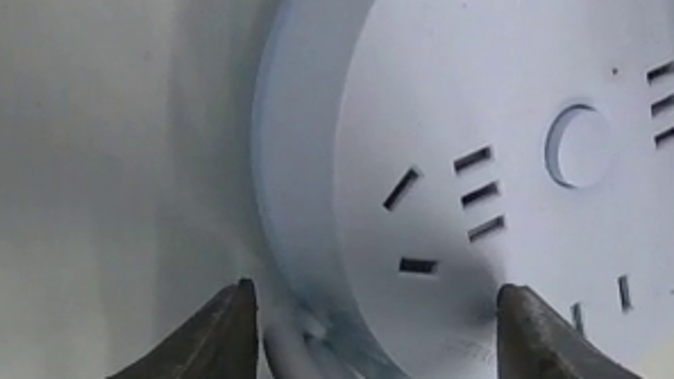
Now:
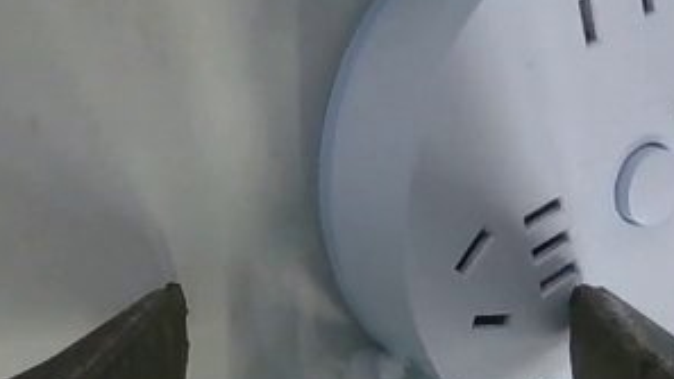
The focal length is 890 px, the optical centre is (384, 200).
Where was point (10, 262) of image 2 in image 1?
[113, 182]
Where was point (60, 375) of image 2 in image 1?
on the gripper
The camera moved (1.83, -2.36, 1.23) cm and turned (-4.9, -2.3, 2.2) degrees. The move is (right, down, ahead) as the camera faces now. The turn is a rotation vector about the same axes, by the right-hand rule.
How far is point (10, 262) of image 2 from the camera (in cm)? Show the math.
Same point in image 1: (113, 182)
Lens distortion: small
With the camera's turn undone = (113, 182) rotated by (4.9, 2.3, -2.2) degrees = (148, 116)
Disparity in y = 116 - 262 = -146 px
Pixels from centre = 116 - 200 = -84 px
Depth = (focal length · move down - pixels from centre · move ahead) / disparity = (890 · (-2.36) - (-84) · 1.23) / (-146) = (-2100.4 - (-103.32)) / (-146) = -1997.08 / (-146) = 13.7 cm
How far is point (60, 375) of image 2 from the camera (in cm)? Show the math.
Same point in image 1: it moves with the camera, so can't triangulate
Estimated depth ≈ 10.4 cm
